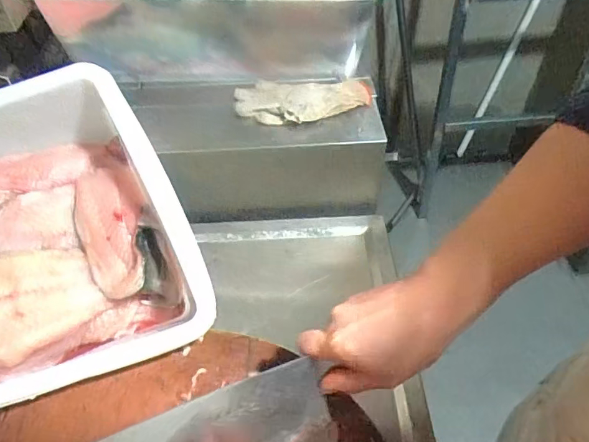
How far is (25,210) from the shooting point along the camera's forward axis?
1.676 ft

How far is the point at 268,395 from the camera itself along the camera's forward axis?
0.39 meters

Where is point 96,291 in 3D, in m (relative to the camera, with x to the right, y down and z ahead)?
(-0.211, 0.075, 0.506)

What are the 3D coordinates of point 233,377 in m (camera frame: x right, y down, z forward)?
(-0.059, 0.152, 0.460)

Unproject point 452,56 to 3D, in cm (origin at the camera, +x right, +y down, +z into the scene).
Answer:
(56.8, -59.0, 169.6)

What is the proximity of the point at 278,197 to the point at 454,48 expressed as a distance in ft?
4.20

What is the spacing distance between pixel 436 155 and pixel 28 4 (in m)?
1.68

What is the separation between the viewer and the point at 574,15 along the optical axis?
151.7 cm

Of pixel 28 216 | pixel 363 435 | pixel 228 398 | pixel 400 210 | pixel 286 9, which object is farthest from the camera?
pixel 400 210

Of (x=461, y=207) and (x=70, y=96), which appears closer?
(x=70, y=96)

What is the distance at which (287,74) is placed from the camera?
735 millimetres

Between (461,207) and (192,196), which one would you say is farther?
(461,207)

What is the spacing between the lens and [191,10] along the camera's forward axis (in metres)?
0.61

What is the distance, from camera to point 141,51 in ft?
2.22

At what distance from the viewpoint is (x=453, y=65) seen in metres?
1.74

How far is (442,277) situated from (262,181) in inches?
14.04

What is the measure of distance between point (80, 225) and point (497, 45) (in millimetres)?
1722

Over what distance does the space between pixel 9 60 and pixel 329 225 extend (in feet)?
1.82

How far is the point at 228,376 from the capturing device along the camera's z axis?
461 mm

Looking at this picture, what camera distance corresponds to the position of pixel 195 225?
0.69 metres

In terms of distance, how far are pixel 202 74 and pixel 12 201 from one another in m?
0.33

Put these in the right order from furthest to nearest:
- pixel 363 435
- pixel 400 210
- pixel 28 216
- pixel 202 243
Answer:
pixel 400 210
pixel 202 243
pixel 28 216
pixel 363 435

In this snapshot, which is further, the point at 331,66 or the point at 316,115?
the point at 331,66
